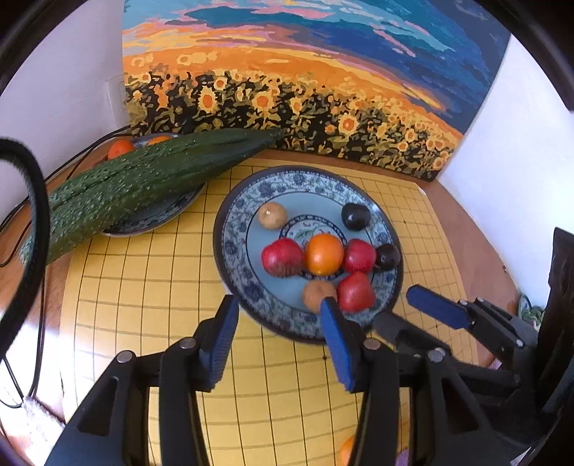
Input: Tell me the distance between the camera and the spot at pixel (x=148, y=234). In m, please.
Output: Approximately 0.17 m.
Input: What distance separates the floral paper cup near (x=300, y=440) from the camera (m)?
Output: I can't see the floral paper cup here.
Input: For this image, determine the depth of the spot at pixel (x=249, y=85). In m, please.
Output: About 0.19 m.
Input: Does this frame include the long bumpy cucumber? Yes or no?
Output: Yes.
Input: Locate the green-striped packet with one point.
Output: I don't see the green-striped packet anywhere in the frame.
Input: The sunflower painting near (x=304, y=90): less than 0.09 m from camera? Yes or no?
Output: No.
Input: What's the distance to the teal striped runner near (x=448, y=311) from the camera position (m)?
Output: No teal striped runner in view, so I can't say.
